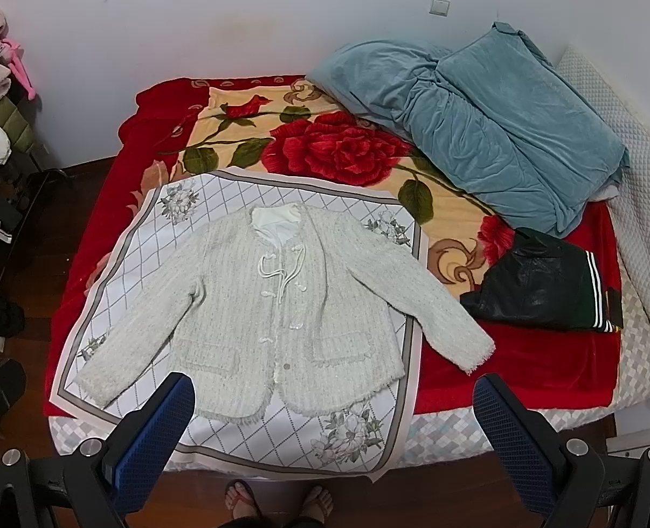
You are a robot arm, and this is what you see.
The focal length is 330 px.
**How far back from the lens is pixel (x=213, y=82) (centimetres)?**
roughly 131.1 centimeters

**How far back from the lens is pixel (x=356, y=28) (centimetres)?**
roughly 115.7 centimeters

**How far back from the lens is pixel (x=180, y=147) (centimetres)?**
roughly 106.4 centimeters

**How far back from the lens is pixel (x=332, y=422) (centimetres)?**
roughly 63.5 centimeters

**How far back from the lens is pixel (x=484, y=37) (centimetres)?**
roughly 89.9 centimeters

**How far back from the lens is pixel (x=449, y=193) (centimetres)?**
roughly 99.0 centimeters

